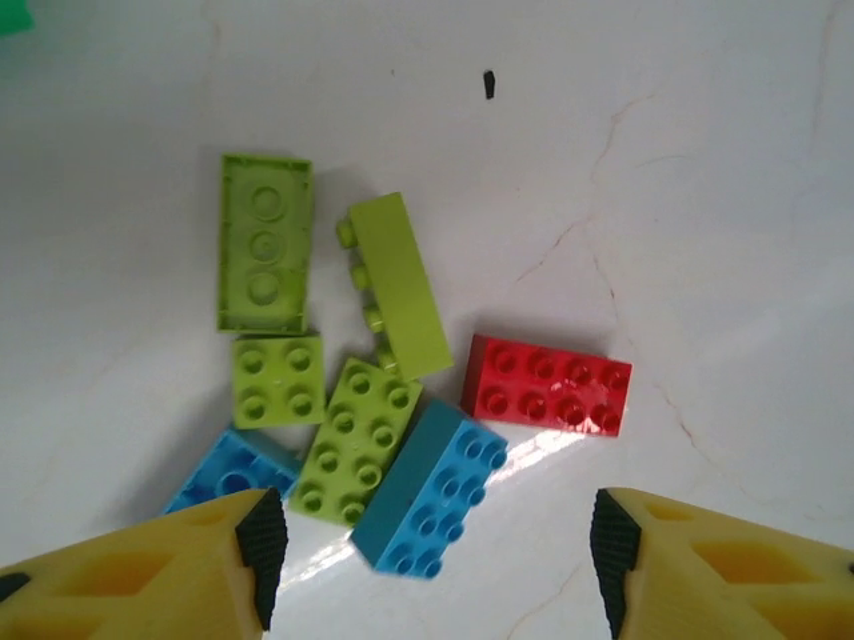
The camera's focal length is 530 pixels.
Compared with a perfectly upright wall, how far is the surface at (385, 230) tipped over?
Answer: approximately 89 degrees
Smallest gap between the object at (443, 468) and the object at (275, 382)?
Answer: approximately 32 millimeters
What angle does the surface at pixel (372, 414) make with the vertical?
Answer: approximately 86 degrees
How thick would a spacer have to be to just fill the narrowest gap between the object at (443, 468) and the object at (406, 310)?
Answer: approximately 16 millimeters
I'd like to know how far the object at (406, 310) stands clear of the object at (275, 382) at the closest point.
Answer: approximately 18 millimeters
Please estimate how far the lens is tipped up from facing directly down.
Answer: approximately 12 degrees
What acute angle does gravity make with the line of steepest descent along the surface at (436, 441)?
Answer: approximately 29 degrees
